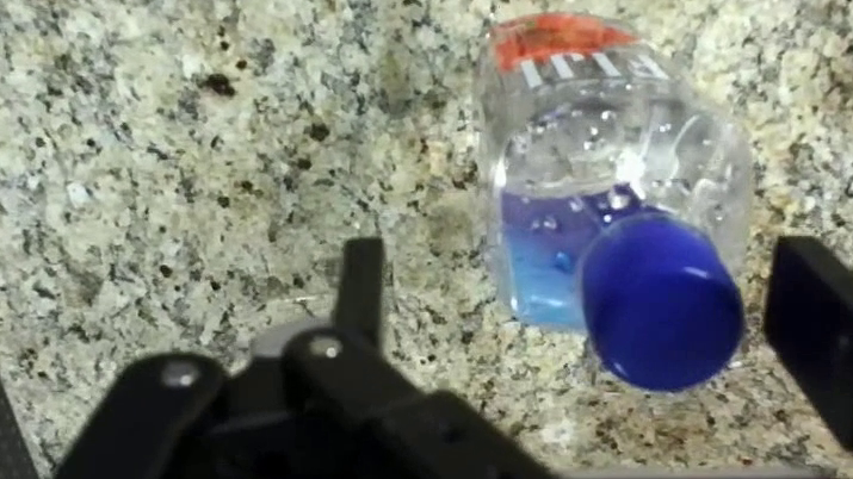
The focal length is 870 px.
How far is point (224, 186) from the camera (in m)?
0.35
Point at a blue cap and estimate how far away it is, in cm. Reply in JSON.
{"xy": [661, 297], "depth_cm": 16.5}
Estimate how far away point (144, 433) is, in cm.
10.3
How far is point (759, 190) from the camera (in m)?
0.35
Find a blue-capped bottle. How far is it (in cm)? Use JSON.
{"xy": [581, 122], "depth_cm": 20.9}
